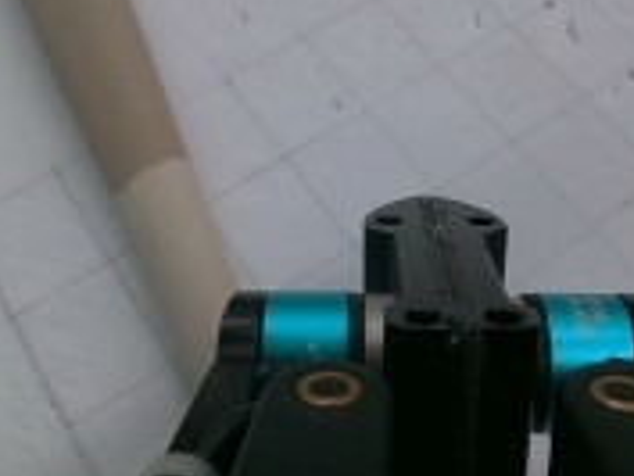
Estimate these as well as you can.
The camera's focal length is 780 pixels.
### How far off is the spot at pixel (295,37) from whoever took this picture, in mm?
The depth is 170mm.

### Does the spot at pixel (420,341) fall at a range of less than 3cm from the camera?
no

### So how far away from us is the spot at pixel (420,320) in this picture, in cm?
Close to 7.5cm.

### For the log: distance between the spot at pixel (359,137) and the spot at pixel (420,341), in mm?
Straight line: 91mm.

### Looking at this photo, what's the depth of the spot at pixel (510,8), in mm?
172mm, roughly.

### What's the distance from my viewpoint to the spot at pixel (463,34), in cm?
Around 16.9cm.

